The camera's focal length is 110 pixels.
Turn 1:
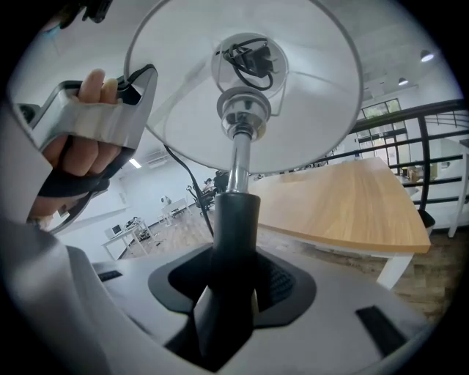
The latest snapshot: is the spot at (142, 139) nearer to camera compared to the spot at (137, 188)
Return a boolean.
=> true
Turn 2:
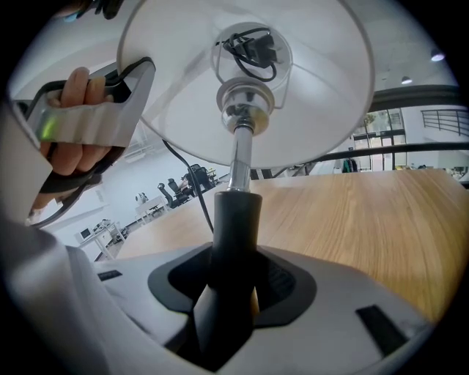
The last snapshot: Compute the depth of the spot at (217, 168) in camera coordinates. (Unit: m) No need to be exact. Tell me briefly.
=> 5.0 metres, roughly.
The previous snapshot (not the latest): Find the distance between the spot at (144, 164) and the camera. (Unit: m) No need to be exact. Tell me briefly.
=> Approximately 4.5 metres.
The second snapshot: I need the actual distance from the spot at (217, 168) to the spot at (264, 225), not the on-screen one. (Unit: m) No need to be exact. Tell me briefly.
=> ~4.9 metres
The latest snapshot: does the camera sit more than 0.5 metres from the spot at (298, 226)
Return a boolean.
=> false
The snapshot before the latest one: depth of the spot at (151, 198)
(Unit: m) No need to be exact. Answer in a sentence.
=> That's 4.6 metres.
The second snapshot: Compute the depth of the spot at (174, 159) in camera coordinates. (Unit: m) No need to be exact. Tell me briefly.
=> Estimated at 4.7 metres.
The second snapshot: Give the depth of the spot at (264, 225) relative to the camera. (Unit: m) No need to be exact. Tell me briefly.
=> Around 0.3 metres.
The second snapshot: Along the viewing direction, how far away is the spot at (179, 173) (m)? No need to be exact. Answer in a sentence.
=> It's about 4.7 metres away.
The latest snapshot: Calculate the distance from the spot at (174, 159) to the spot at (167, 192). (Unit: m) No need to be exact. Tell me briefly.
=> About 2.5 metres, straight-line.
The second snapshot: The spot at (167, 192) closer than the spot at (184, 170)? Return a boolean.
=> true
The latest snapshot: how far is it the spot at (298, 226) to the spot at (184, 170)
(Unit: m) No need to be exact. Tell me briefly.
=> Just about 5.2 metres.
